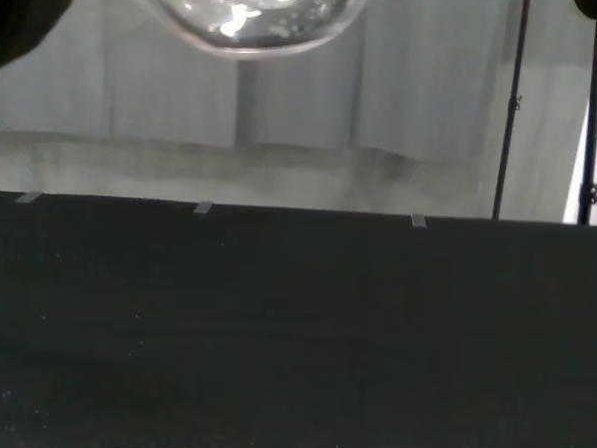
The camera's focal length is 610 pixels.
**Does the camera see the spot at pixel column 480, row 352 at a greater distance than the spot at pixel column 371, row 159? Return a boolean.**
False

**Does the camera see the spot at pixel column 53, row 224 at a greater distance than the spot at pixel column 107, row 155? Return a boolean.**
False

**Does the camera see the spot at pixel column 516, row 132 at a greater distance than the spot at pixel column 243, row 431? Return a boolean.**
True

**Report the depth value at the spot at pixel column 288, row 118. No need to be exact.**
1.10 m.

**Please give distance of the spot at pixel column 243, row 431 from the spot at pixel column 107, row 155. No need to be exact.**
0.86 m.

